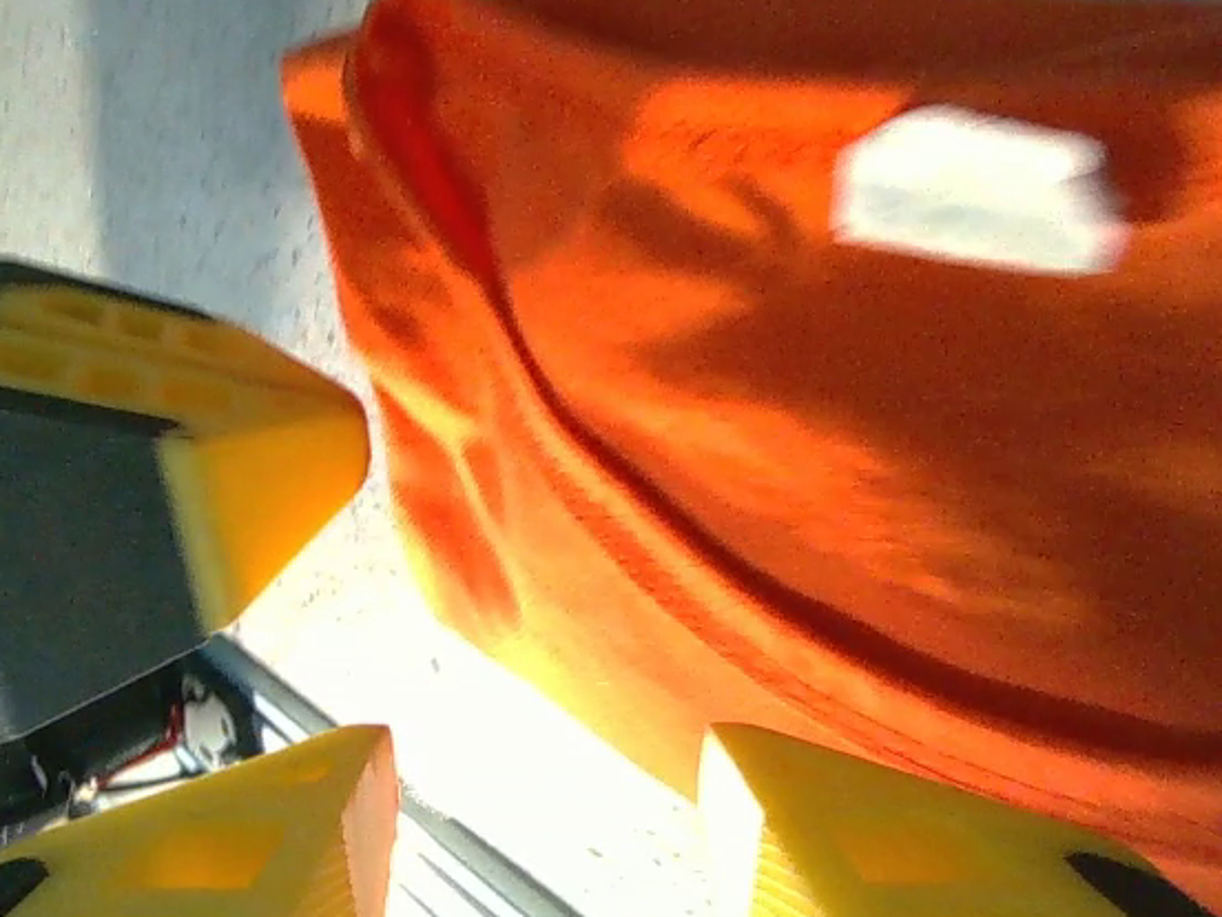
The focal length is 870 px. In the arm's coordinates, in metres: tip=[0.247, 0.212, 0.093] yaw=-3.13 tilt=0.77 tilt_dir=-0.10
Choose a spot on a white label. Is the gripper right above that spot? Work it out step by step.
White label: pixel (975, 191)
Going straight down, the gripper lands at: (788, 583)
Gap right in the image ≈ 0.020 m
Gap up in the image ≈ 0.058 m
Image right, in the arm's axes = (cos(yaw), sin(yaw)) = (cos(-3.13), sin(-3.13)) = (-1.000, -0.012)
Image up, in the arm's axes = (-sin(yaw), cos(yaw)) = (0.012, -1.000)
Move = gap right × image right + gap up × image up = 0.020 × (-1.000, -0.012) + 0.058 × (0.012, -1.000) = (-0.019, -0.058) m
Target = tip + move = (0.247, 0.212) + (-0.019, -0.058) = (0.228, 0.154) m
Distance to move = √((-0.019)² + (-0.058)²) = 0.061 m
Lined up (within 0.02 m)? 0.061 ≥ 0.02, so no
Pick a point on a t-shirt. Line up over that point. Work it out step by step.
T-shirt: pixel (820, 415)
Going straight down, the gripper lands at: (788, 583)
Gap right in the image ≈ 0.002 m
Gap up in the image ≈ 0.027 m
Image right, in the arm's axes = (cos(yaw), sin(yaw)) = (cos(-3.13), sin(-3.13)) = (-1.000, -0.012)
Image up, in the arm's axes = (-sin(yaw), cos(yaw)) = (0.012, -1.000)
Move = gap right × image right + gap up × image up = 0.002 × (-1.000, -0.012) + 0.027 × (0.012, -1.000) = (-0.002, -0.027) m
Target = tip + move = (0.247, 0.212) + (-0.002, -0.027) = (0.245, 0.185) m
Distance to move = √((-0.002)² + (-0.027)²) = 0.027 m
Already lined up (within 0.02 m)? 0.027 ≥ 0.02, so no
